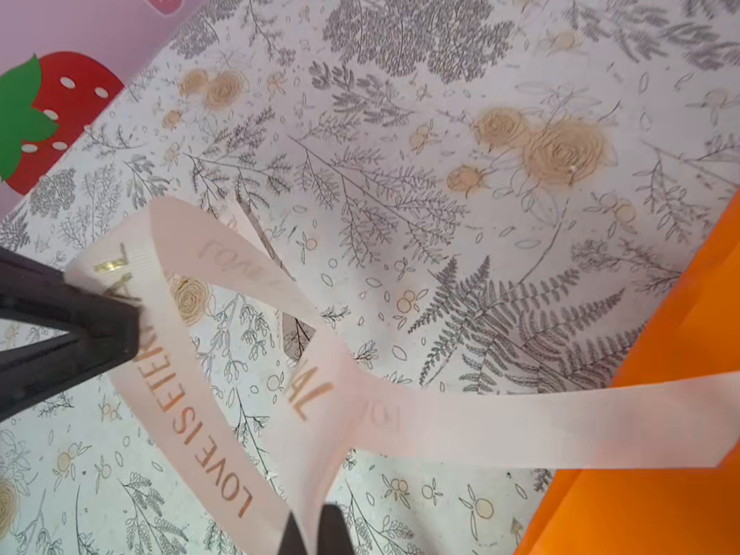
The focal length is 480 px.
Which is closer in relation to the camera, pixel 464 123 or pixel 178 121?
pixel 464 123

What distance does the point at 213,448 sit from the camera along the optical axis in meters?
0.158

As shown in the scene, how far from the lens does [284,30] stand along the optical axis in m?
0.405

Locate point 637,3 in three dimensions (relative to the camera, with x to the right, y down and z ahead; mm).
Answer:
(162, -159, 310)

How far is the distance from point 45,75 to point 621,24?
51.4 centimetres

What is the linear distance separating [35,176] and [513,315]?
0.535 metres

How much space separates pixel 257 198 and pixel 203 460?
0.227 meters

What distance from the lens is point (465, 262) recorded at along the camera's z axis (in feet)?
0.938

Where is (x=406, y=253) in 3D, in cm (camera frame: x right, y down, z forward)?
(2.1, -1.4, 29.9)

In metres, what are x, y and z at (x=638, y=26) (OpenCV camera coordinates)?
(0.160, -0.143, 0.304)

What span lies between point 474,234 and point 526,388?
0.086 m

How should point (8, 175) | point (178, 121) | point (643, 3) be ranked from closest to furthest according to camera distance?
point (643, 3)
point (178, 121)
point (8, 175)

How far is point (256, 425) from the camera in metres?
0.290

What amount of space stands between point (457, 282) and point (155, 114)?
1.052ft

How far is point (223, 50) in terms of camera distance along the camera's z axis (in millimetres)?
422

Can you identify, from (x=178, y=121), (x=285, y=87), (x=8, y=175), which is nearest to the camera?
(x=285, y=87)

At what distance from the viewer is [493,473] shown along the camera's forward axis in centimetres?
24.5

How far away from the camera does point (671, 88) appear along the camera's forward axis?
285 mm

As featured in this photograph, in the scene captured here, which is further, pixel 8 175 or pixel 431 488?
pixel 8 175

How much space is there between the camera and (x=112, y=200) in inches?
15.78

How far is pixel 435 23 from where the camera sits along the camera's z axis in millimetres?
354

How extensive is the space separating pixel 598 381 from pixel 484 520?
0.084 meters

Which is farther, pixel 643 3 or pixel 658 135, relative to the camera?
pixel 643 3
